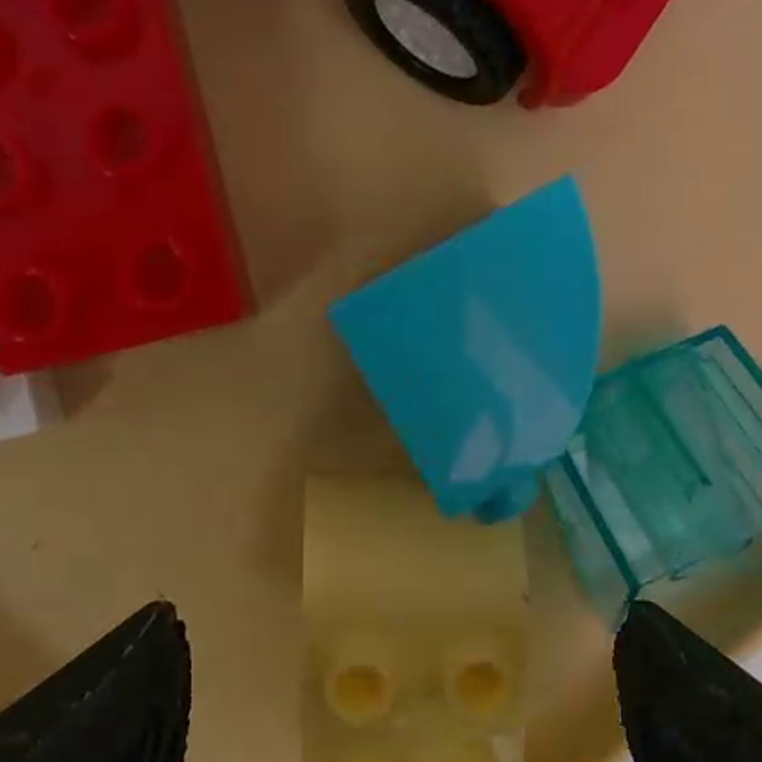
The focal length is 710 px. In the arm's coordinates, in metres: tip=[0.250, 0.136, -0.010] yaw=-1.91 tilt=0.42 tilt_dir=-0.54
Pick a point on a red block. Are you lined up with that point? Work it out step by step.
Red block: at (46, 55)
Spot straight below the gripper: (396, 643)
Gap right in the picture ≈ -0.043 m
Gap up in the picture ≈ 0.076 m
Picture right, in the arm's axes = (cos(yaw), sin(yaw)) = (cos(-1.91), sin(-1.91)) = (-0.333, -0.943)
Picture up, in the arm's axes = (-sin(yaw), cos(yaw)) = (0.943, -0.333)
Move = gap right × picture right + gap up × picture up = -0.043 × (-0.333, -0.943) + 0.076 × (0.943, -0.333) = (0.086, 0.015) m
New position = tip + move = (0.250, 0.136) + (0.086, 0.015) = (0.336, 0.151) m
Length of the move = √(0.086² + 0.015²) = 0.087 m
Lined up (within 0.02 m)? 0.087 ≥ 0.02, so no
